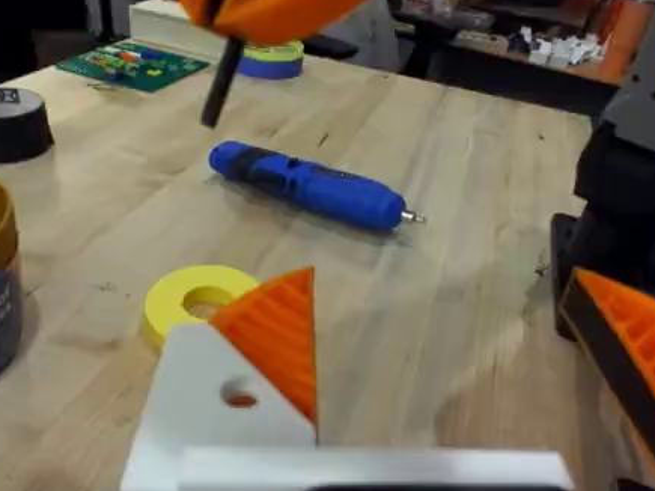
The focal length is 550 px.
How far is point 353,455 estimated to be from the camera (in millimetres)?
105

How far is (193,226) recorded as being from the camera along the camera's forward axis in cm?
49.6

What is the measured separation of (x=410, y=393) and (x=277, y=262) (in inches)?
6.43

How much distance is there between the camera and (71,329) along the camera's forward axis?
1.225 ft

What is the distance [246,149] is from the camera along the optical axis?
55.8cm

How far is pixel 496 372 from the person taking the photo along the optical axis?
1.294 ft

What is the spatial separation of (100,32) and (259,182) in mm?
1907

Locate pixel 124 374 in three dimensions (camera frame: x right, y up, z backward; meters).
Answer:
(-0.131, -0.083, -0.347)

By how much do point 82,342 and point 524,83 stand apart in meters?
1.784

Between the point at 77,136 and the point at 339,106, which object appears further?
the point at 339,106

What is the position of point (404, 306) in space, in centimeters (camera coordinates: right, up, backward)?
(6.2, -4.9, -44.1)

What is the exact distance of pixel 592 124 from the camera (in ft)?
2.902

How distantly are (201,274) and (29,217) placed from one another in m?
0.182

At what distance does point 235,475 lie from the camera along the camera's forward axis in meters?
0.101

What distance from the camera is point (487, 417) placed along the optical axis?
35.9 centimetres

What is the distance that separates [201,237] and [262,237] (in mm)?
55

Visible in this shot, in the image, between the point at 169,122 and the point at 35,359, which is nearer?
the point at 35,359

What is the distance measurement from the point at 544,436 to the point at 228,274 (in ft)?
0.808

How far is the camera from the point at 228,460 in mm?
104

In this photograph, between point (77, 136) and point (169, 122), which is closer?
point (77, 136)

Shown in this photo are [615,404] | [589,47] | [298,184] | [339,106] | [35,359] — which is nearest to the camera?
[35,359]

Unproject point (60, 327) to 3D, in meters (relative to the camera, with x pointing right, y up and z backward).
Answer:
(-0.184, -0.057, -0.373)

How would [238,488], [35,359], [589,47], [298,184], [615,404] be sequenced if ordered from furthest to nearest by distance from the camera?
[589,47] > [298,184] > [615,404] > [35,359] > [238,488]
